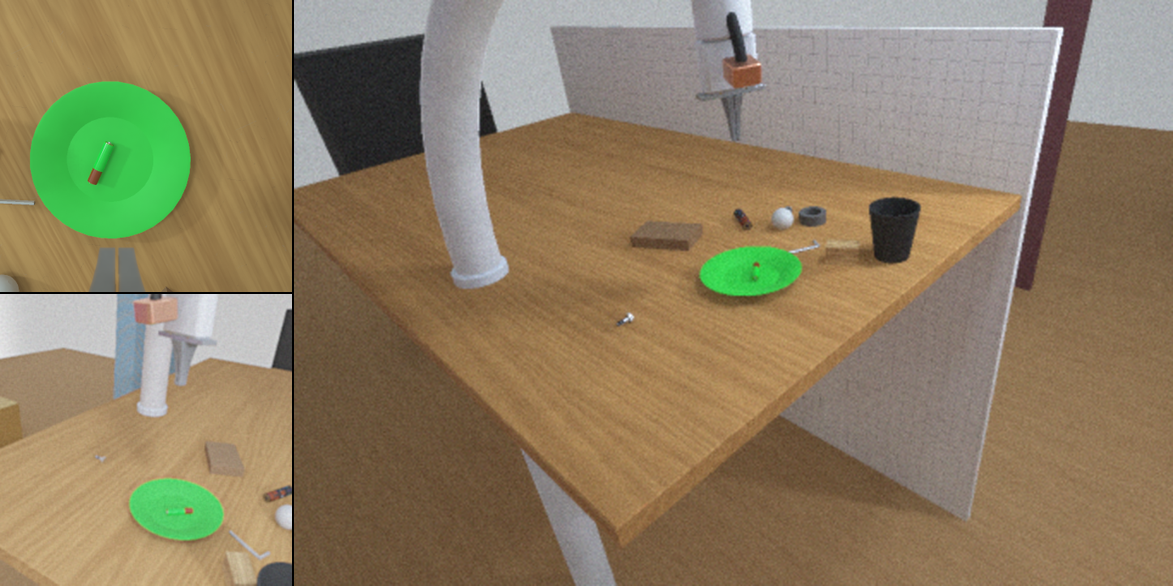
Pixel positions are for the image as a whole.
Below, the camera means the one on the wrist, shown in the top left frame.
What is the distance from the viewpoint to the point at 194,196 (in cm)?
31.9

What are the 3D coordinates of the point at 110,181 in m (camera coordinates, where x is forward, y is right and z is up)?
(0.305, -0.037, -0.037)

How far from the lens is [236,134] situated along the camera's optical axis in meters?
0.311

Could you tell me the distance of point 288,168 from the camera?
32.1cm

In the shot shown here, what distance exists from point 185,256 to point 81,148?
6.36 inches

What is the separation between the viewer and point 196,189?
318mm

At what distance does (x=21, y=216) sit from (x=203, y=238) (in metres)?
0.197

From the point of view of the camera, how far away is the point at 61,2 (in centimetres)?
27.6

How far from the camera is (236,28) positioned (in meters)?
0.294

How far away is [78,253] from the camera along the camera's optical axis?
31.9 cm

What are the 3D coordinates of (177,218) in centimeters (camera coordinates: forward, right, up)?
(32.1, 3.2, -7.7)

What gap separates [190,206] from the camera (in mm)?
320
